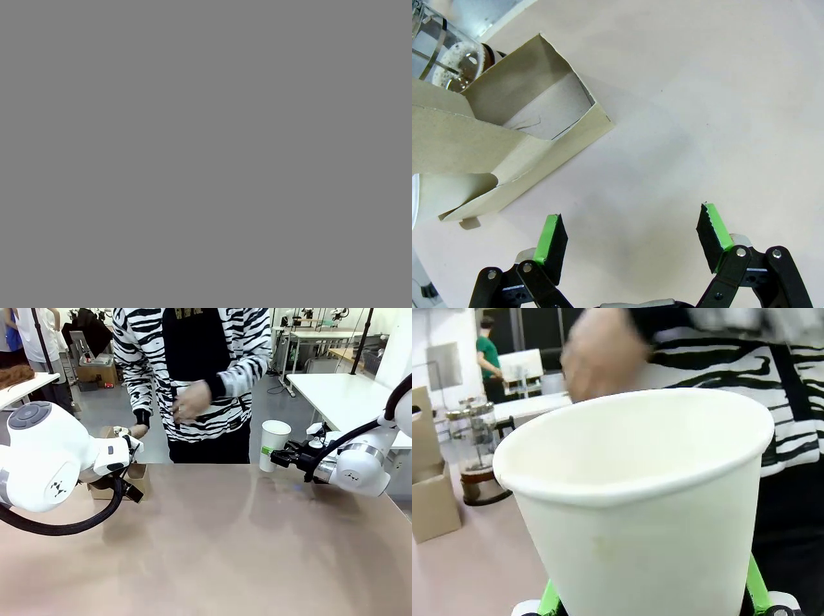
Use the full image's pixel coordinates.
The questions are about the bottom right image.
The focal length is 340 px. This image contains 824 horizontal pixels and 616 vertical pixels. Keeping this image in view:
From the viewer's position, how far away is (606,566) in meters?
0.078

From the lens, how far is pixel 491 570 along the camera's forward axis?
0.370m

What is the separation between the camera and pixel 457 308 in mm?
5300

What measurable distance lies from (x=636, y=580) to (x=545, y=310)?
688.0 cm

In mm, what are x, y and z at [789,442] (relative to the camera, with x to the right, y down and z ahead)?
(178, -22, 318)

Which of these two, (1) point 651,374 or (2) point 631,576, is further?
(1) point 651,374

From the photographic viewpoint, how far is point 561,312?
619.2cm

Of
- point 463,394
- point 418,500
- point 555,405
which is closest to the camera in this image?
point 418,500

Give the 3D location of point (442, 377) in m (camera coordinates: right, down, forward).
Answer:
(-3.175, -1.555, 5.447)

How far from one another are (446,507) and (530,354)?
483.4 centimetres

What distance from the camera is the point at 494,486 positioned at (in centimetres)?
54.6

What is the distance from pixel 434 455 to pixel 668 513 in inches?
21.72

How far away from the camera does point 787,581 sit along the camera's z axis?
1.140 ft

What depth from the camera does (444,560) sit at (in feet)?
1.299

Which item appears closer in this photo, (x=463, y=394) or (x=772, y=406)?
(x=772, y=406)

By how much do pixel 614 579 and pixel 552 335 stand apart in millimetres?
6826

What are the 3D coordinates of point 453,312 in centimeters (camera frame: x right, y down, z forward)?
(-302.0, -277.6, 528.4)

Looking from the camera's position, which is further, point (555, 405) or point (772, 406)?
point (555, 405)

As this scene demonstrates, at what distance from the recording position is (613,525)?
0.071m

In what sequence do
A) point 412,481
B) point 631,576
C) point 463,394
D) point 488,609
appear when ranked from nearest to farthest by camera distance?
point 631,576, point 488,609, point 412,481, point 463,394

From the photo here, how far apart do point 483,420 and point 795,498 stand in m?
0.471

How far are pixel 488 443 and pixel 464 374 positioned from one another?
5972 mm

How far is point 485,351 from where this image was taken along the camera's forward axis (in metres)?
3.845
